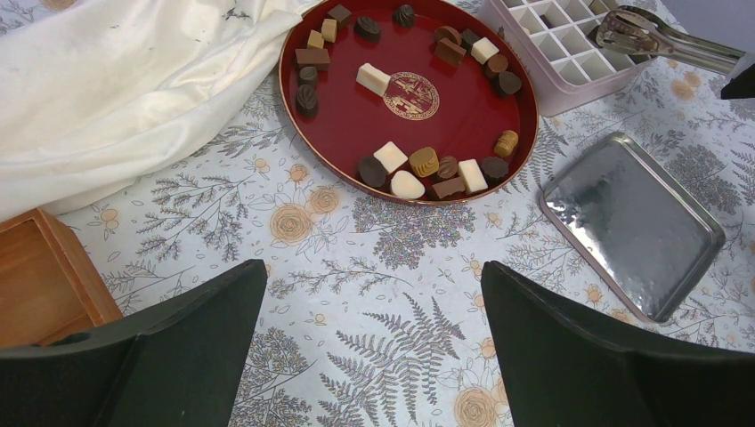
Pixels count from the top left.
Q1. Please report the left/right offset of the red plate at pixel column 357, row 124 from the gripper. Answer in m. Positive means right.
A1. -0.023

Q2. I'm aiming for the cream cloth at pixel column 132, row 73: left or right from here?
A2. left

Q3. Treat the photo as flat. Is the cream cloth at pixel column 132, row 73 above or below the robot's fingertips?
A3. above

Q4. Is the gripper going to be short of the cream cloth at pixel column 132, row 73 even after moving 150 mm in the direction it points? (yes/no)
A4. yes

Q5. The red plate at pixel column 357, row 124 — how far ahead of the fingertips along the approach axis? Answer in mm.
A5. 266

